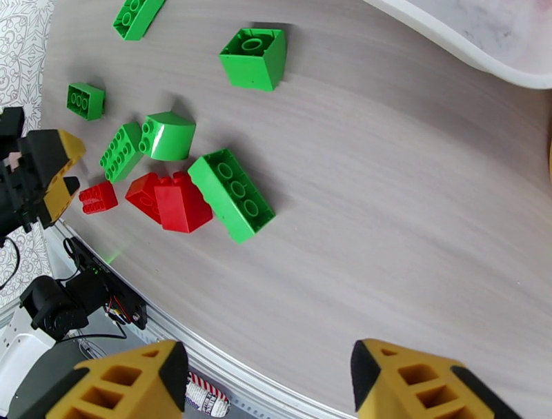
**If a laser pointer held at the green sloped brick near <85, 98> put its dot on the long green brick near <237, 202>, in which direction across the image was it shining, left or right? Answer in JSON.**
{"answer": "right"}

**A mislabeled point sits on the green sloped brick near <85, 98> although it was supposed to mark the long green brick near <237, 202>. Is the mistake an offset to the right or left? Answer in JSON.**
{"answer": "left"}

